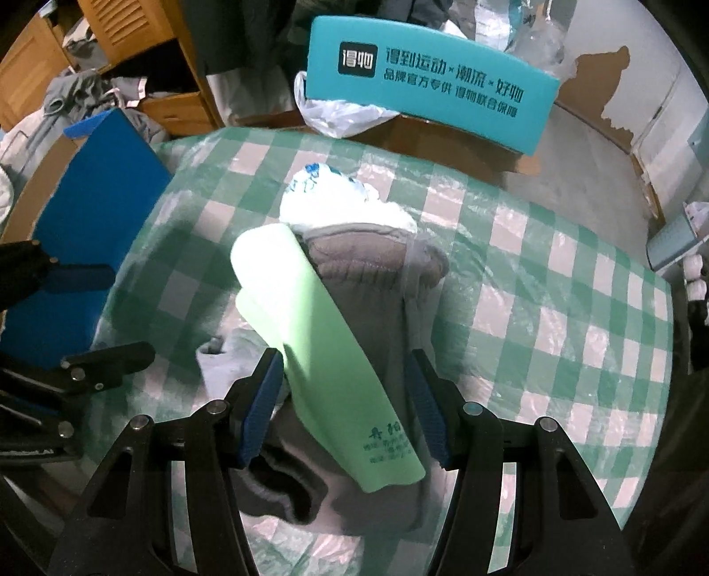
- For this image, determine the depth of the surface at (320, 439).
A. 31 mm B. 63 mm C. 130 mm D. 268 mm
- C
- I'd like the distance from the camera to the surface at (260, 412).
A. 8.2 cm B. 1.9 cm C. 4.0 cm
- A
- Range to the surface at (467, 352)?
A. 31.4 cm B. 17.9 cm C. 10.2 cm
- B
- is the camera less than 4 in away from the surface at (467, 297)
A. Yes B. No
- B
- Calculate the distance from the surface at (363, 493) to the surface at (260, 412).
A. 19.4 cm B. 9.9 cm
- B
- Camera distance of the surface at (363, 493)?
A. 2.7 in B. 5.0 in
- B
